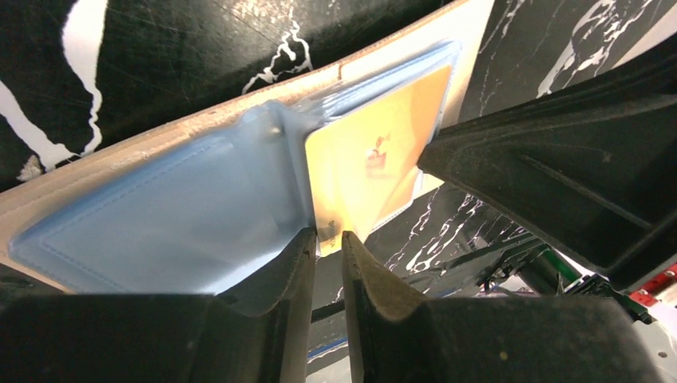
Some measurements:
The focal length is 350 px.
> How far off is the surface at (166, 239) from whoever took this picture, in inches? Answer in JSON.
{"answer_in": 4.3}
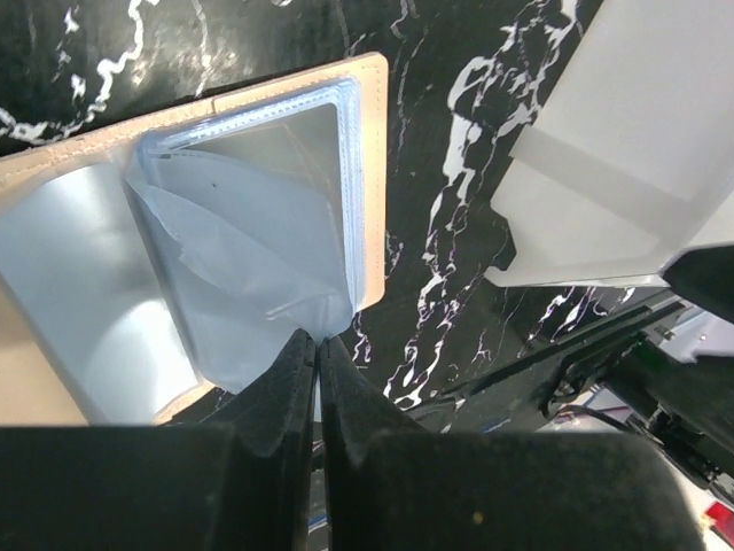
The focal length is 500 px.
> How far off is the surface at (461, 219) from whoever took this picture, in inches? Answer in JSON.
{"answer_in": 9.2}
